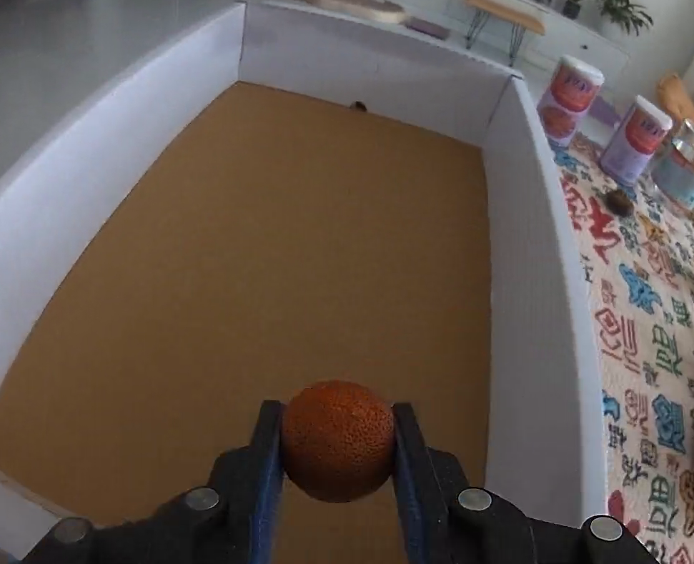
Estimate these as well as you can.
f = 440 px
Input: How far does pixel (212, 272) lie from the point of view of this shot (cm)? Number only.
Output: 28.1
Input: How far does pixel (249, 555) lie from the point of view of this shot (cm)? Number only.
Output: 6.2
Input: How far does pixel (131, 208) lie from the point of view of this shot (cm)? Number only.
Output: 30.2
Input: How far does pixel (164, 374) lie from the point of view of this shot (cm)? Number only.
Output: 23.0
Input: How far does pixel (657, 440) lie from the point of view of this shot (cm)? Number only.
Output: 27.3
